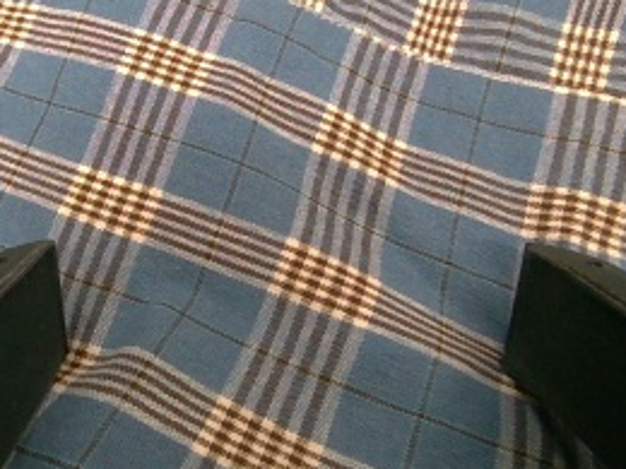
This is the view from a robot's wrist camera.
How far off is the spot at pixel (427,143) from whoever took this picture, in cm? roughly 12.7 centimeters
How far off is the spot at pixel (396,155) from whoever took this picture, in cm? roughly 12.3 centimeters
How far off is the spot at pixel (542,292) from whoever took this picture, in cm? roughly 9.0 centimeters
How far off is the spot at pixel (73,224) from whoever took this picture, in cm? roughly 10.2 centimeters
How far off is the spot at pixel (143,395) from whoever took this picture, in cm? roughly 8.9 centimeters
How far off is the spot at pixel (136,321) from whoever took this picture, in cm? roughly 9.6 centimeters
